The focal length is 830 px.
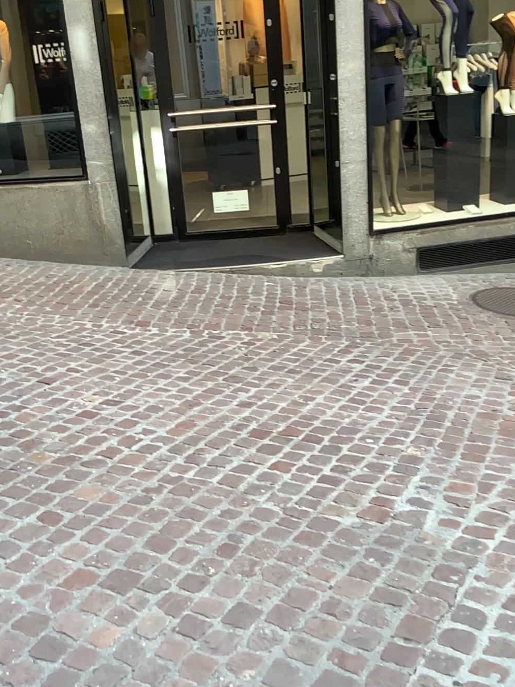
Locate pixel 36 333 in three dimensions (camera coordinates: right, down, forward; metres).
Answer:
(-1.28, -0.06, 4.75)

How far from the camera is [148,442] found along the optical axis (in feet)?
11.0

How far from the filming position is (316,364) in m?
4.37

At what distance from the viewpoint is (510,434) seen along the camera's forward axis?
3.50m

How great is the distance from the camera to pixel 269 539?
265 cm

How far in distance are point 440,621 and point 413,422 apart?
1.42 meters

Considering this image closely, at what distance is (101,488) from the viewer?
295 cm

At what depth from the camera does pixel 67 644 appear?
2174 mm

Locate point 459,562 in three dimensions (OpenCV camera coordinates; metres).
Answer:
(0.61, 0.66, 2.52)

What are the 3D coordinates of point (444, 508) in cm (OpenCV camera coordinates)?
(64, 56, 285)

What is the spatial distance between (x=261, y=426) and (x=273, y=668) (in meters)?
1.51

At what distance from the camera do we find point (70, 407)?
3.68 meters

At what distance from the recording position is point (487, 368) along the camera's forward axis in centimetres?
436

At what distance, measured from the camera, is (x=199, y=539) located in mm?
2642
